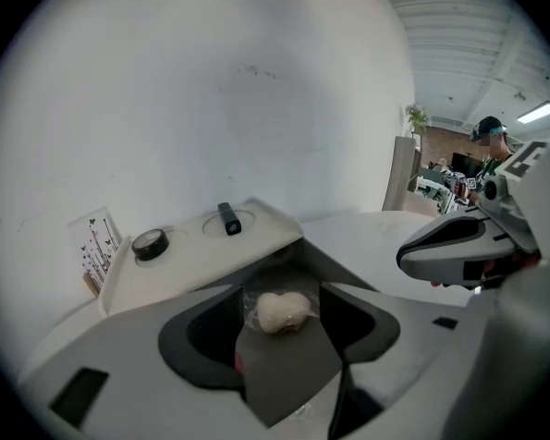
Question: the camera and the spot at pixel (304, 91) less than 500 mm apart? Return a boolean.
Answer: True

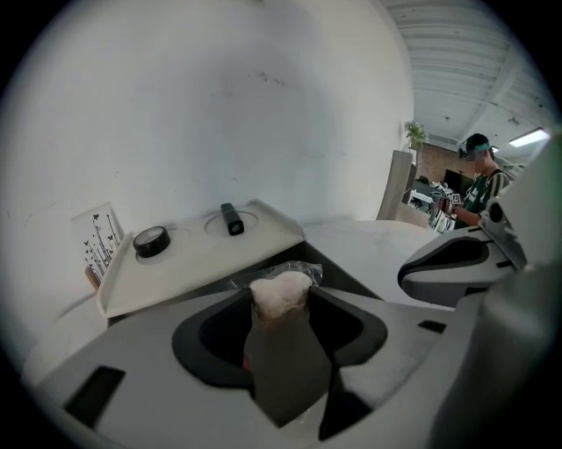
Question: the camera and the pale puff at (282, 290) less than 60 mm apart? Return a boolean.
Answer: False

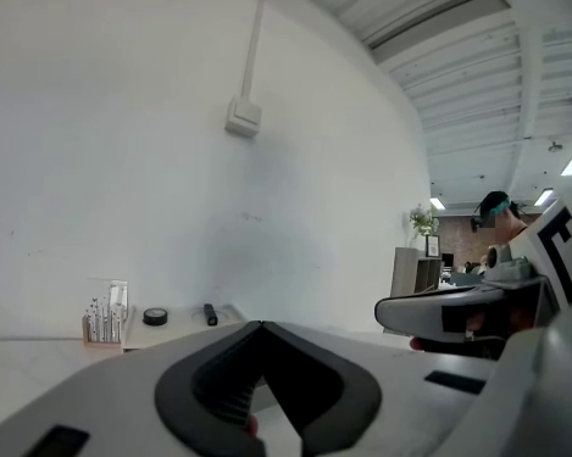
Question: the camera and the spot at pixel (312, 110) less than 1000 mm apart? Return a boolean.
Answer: True

